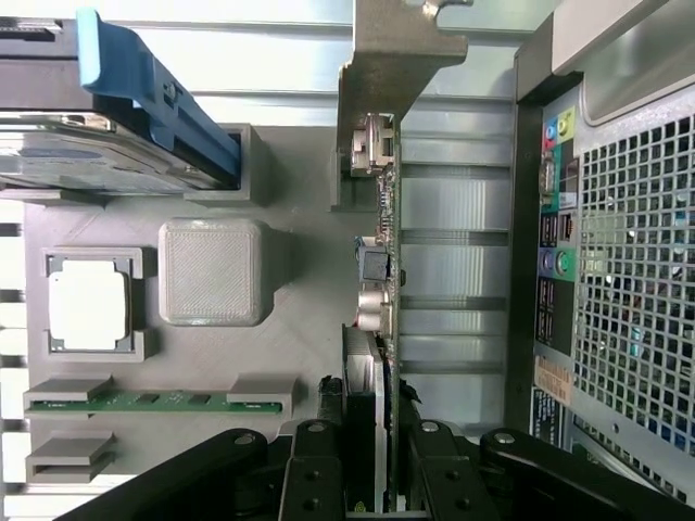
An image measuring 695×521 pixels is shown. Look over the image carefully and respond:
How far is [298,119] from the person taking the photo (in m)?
0.25

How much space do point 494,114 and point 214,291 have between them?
0.21 meters

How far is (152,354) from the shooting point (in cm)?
24.9

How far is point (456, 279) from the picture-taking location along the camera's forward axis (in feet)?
0.85

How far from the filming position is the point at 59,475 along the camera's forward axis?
23.1cm

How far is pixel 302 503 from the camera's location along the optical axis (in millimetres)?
75

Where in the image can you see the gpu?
(376, 261)

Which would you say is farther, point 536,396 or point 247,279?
point 536,396

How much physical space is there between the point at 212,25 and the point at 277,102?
0.06 m

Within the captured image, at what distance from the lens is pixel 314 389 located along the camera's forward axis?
0.841 ft

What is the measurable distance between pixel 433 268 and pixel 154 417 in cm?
19.0

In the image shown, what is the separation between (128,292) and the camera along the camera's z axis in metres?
0.24

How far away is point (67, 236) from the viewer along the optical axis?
246 millimetres

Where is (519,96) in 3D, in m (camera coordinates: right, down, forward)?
(0.095, -0.094, 0.234)

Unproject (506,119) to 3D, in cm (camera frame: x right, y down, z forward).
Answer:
(9.6, -8.8, 25.6)

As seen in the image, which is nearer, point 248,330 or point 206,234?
point 206,234

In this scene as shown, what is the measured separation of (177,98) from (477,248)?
18.8cm

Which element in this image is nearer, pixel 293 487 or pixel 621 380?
pixel 293 487
